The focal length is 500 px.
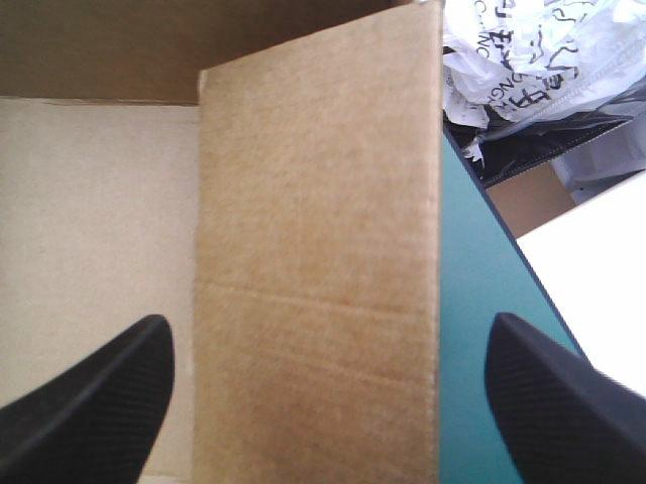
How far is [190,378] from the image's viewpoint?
0.230 metres

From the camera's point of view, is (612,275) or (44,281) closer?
(44,281)

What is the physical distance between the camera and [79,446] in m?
0.080

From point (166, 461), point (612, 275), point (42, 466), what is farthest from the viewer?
point (612, 275)

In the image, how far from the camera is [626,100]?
261mm

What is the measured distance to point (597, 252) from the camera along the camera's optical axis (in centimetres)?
29.6

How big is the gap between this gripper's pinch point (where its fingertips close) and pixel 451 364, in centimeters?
12.4

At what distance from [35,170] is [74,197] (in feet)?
0.077

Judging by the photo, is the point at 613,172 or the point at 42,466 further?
the point at 613,172

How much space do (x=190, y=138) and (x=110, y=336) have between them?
10.0 cm

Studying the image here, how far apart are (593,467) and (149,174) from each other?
21.3cm

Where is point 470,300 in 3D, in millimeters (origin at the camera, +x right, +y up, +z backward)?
(68, -38, -229)

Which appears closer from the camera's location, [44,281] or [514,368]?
[514,368]

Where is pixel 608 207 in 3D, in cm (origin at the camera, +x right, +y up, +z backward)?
(17.1, 0.7, -30.1)

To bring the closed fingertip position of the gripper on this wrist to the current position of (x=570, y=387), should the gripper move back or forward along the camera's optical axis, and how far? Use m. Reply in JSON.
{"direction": "back", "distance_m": 0.036}

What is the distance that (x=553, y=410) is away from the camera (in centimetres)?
9.1

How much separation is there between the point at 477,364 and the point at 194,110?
177mm

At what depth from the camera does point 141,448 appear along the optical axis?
105 millimetres

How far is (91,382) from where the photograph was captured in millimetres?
87

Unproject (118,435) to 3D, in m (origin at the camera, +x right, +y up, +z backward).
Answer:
(-0.038, -0.041, -0.094)

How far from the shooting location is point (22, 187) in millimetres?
243

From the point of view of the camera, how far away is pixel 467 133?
0.317 metres

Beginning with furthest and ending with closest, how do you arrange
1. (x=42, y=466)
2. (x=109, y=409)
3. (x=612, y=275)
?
(x=612, y=275)
(x=109, y=409)
(x=42, y=466)

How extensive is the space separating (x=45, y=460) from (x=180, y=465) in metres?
0.178

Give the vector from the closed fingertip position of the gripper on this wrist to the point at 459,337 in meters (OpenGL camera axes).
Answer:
(0.061, -0.022, -0.106)

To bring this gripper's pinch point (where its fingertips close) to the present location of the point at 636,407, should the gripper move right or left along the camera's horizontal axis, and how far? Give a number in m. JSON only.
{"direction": "right", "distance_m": 0.048}

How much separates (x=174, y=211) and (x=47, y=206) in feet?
0.201
